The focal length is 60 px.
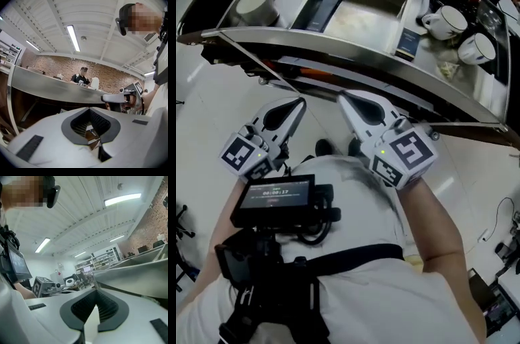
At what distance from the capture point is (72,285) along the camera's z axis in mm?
1846

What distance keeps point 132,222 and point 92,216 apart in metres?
1.83

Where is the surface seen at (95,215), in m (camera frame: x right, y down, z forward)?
(0.316, -1.464, 1.572)

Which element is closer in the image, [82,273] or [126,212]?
[126,212]

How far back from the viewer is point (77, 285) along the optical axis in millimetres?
1764

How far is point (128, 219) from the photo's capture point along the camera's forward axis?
164.1 cm

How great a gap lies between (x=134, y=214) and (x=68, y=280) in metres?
3.59

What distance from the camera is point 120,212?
4.464ft

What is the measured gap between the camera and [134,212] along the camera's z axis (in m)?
1.22

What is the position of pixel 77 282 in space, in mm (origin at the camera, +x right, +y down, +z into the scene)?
(-244, 783, 1987)

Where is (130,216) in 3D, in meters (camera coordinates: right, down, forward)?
(1.732, -1.791, 1.420)

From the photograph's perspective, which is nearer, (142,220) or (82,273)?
(142,220)

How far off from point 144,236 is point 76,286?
10.050ft

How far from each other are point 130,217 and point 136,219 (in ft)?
0.88

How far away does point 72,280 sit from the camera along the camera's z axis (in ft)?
6.45

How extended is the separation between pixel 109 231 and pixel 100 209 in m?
1.15

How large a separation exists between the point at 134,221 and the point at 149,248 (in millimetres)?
1383

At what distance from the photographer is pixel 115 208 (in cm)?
121.5

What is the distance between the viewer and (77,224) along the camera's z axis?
1935 mm

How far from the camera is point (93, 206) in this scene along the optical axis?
4.357ft
